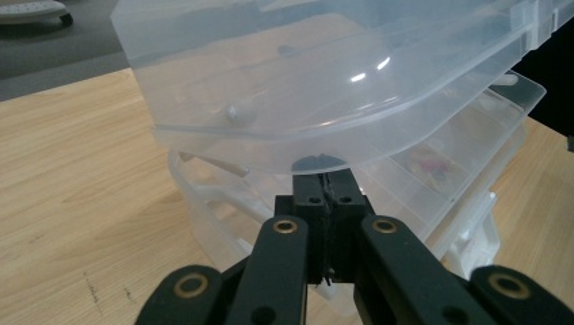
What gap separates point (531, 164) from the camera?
1.390 feet

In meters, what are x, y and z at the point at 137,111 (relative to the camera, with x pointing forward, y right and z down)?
(0.373, -0.191, -0.065)

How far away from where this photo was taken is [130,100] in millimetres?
384

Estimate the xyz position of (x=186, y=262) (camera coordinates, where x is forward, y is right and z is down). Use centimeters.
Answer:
(26.1, -9.0, 8.9)

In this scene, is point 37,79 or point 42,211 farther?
point 37,79

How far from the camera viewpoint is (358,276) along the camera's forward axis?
0.257 feet

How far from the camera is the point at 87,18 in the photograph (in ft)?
5.182

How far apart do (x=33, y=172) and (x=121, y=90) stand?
0.151 m

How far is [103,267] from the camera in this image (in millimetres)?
247

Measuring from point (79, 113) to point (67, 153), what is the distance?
6.7cm

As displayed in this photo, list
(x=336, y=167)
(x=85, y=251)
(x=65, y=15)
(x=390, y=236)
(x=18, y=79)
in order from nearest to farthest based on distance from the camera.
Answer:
(x=390, y=236), (x=336, y=167), (x=85, y=251), (x=18, y=79), (x=65, y=15)

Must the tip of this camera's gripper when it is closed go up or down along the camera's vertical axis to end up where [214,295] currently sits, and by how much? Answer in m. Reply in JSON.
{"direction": "down", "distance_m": 0.017}

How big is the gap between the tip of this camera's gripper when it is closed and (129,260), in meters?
0.218

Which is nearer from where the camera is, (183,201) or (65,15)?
(183,201)

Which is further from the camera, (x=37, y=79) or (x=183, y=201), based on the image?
(x=37, y=79)

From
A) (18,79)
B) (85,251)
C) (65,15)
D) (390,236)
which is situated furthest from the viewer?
(65,15)

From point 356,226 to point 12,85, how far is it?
5.263 feet

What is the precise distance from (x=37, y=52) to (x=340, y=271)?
179.3cm

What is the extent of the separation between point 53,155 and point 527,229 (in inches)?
21.31

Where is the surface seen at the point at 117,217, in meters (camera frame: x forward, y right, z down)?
(0.278, -0.162, 0.052)

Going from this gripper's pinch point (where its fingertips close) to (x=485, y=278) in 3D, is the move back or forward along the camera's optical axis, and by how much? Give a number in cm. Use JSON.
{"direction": "back", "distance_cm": 5.7}

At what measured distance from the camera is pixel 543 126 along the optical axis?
49.4cm

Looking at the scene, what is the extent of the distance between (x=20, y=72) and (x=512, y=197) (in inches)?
67.45

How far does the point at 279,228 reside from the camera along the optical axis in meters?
0.075

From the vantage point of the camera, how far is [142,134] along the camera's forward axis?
0.350 m

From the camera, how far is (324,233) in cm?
8.2

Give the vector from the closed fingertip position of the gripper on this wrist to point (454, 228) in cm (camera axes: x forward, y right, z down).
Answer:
(10.0, 11.2, 4.1)
